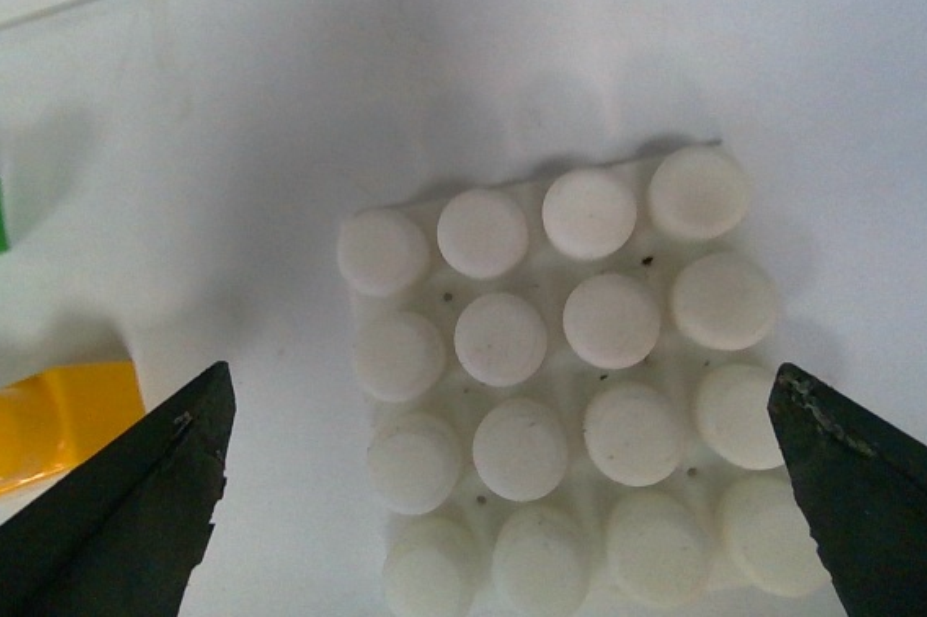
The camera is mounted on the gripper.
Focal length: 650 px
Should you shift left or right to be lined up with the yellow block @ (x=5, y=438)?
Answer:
left
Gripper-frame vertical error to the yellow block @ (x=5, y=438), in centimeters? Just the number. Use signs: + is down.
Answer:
6.9
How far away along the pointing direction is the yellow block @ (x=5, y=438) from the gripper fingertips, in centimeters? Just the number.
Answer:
5.0
